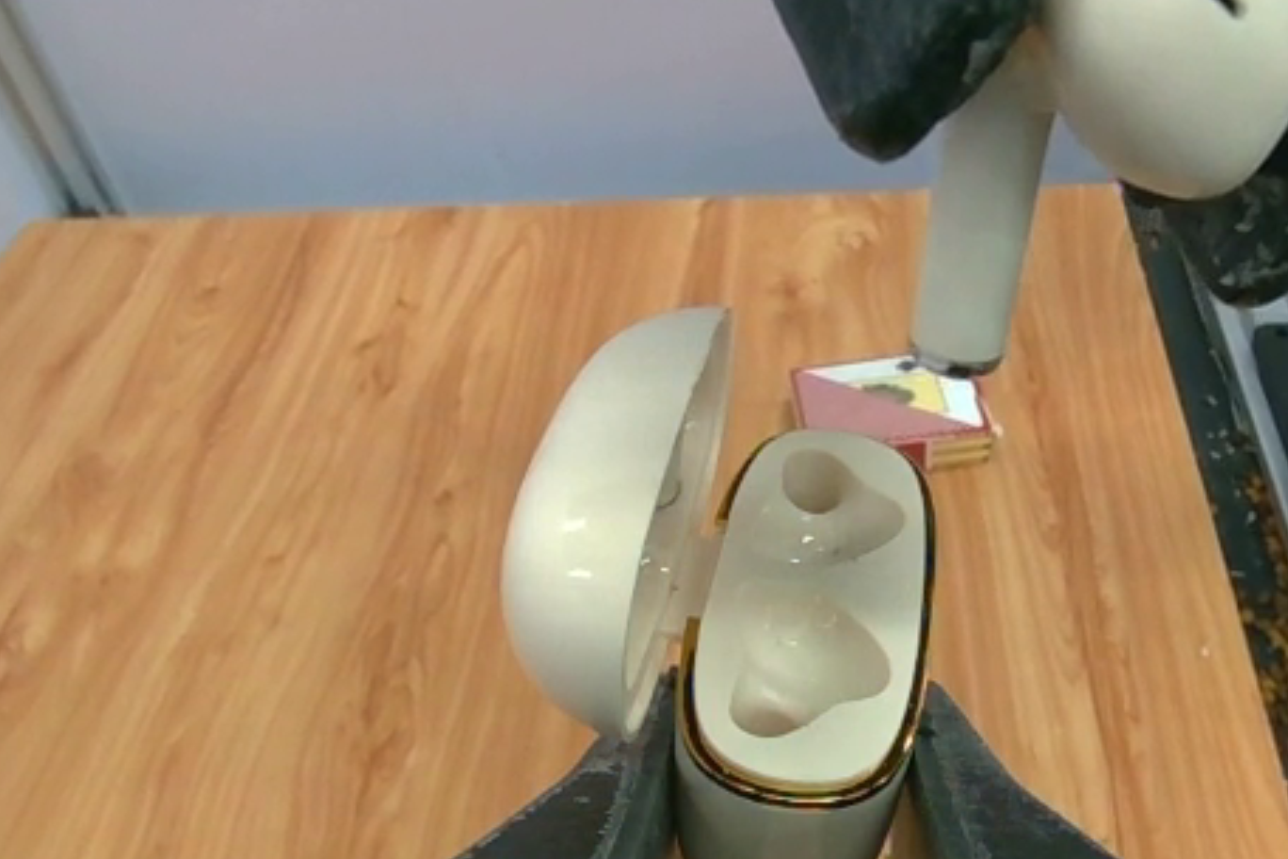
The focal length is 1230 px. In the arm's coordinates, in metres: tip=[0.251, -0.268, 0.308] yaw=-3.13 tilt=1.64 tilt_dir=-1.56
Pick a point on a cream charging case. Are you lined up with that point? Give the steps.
Cream charging case: pixel (803, 688)
Where the gripper would land if lowered vertically: (795, 699)
Error right in the picture ≈ 0.004 m
Error up in the picture ≈ -0.021 m
Picture right, in the arm's axes = (cos(yaw), sin(yaw)) = (cos(-3.13), sin(-3.13)) = (-1.000, -0.012)
Picture up, in the arm's axes = (-sin(yaw), cos(yaw)) = (0.012, -1.000)
Move = error right · picture right + error up · picture up = 0.004 · (-1.000, -0.012) + (-0.021) · (0.012, -1.000) = (-0.004, 0.021) m
Target = tip + move = (0.251, -0.268) + (-0.004, 0.021) = (0.247, -0.247) m
Distance to move = √((-0.004)² + 0.021²) = 0.021 m
Lined up (within 0.02 m)? 0.021 ≥ 0.02, so no
